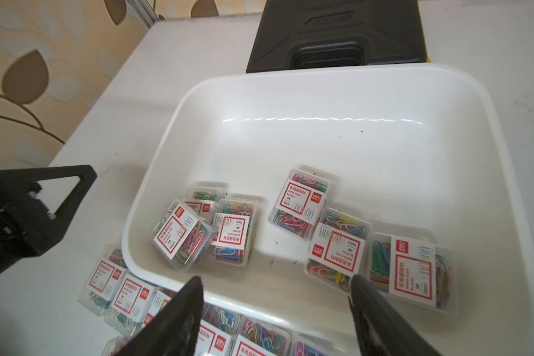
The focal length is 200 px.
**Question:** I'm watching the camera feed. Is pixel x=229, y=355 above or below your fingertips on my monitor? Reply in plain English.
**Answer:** In the image, pixel x=229, y=355 is below the fingertips.

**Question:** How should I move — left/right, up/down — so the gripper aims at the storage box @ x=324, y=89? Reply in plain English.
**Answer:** You'd go 6 centimetres right and 6 centimetres up.

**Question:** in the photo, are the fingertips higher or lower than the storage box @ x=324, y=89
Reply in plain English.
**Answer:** In the photo, the fingertips appear lower than the storage box @ x=324, y=89.

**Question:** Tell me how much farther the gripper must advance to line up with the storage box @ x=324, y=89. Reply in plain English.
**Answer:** Still 21 centimetres.

